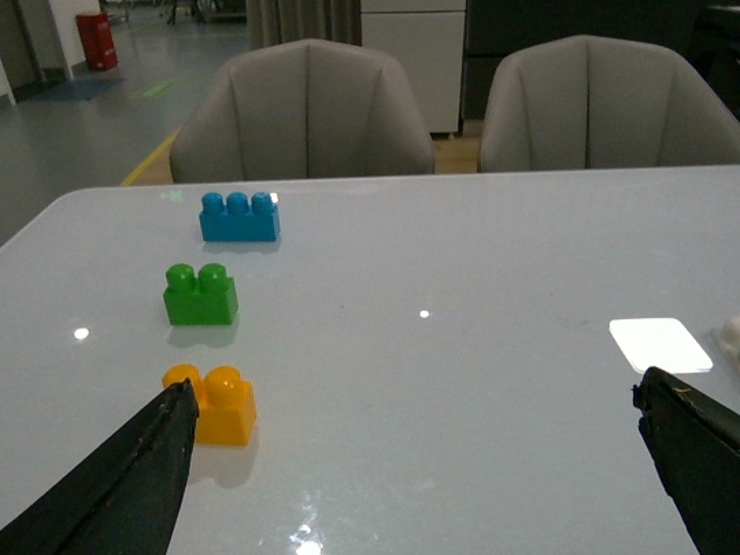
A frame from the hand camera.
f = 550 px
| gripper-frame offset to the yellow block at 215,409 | Left by 4.2 in, down by 8.9 in, forward by 8.4 in. |
